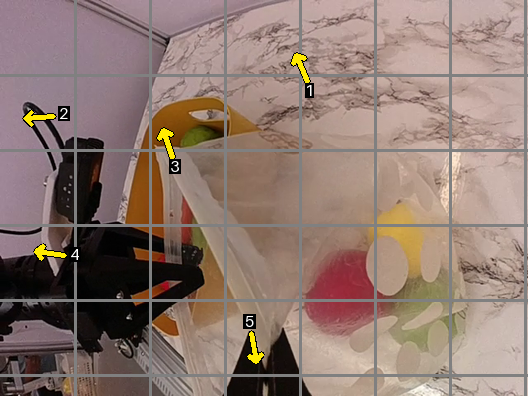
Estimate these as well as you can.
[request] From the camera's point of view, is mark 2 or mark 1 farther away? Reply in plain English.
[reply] Mark 2 is the more distant one.
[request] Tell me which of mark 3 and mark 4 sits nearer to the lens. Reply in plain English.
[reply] I'd say mark 3.
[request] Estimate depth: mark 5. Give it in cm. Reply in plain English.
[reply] Depth: 7.1 centimetres.
